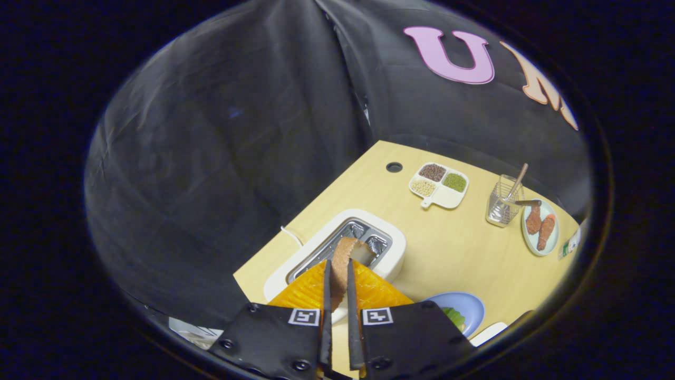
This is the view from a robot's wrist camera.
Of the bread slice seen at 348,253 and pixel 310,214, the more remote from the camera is pixel 310,214.
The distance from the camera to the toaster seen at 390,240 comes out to 22.0 centimeters.
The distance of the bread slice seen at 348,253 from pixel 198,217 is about 57.3 centimeters.
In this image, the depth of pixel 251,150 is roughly 51.5 centimeters.
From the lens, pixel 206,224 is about 46.1 centimeters away.
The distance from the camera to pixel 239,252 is 59.0 centimeters.
